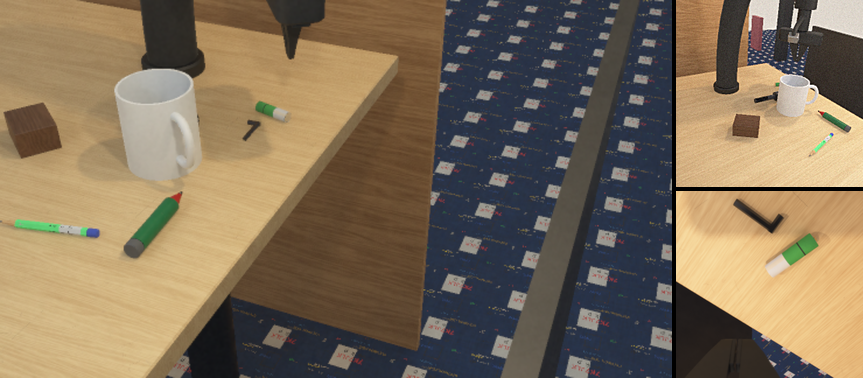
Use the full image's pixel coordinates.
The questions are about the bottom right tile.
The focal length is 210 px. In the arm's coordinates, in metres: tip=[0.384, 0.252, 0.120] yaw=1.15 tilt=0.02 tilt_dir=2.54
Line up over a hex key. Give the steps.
Hex key: at (759, 218)
Going straight down, the gripper lands at: (745, 270)
Error right in the image ≈ 0.013 m
Error up in the image ≈ 0.050 m
Image right, in the arm's axes = (cos(yaw), sin(yaw)) = (cos(1.15), sin(1.15)) = (0.408, 0.913)
Image up, in the arm's axes = (-sin(yaw), cos(yaw)) = (-0.913, 0.408)
Move = error right × image right + error up × image up = 0.013 × (0.408, 0.913) + 0.050 × (-0.913, 0.408) = (-0.040, 0.032) m
Goal = tip + move = (0.384, 0.252) + (-0.040, 0.032) = (0.344, 0.284) m
Distance to move = √((-0.040)² + 0.032²) = 0.051 m
Lined up before moving (within 0.02 m)? 0.051 ≥ 0.02, so no
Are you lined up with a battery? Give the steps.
Battery: at (791, 255)
Going straight down, the gripper lands at: (745, 270)
Error right in the image ≈ 0.042 m
Error up in the image ≈ 0.019 m
Image right, in the arm's axes = (cos(yaw), sin(yaw)) = (cos(1.15), sin(1.15)) = (0.408, 0.913)
Image up, in the arm's axes = (-sin(yaw), cos(yaw)) = (-0.913, 0.408)
Move = error right × image right + error up × image up = 0.042 × (0.408, 0.913) + 0.019 × (-0.913, 0.408) = (0.000, 0.046) m
Goal = tip + move = (0.384, 0.252) + (0.000, 0.046) = (0.384, 0.298) m
Distance to move = √(0.000² + 0.046²) = 0.046 m
Lined up (within 0.02 m)? 0.046 ≥ 0.02, so no
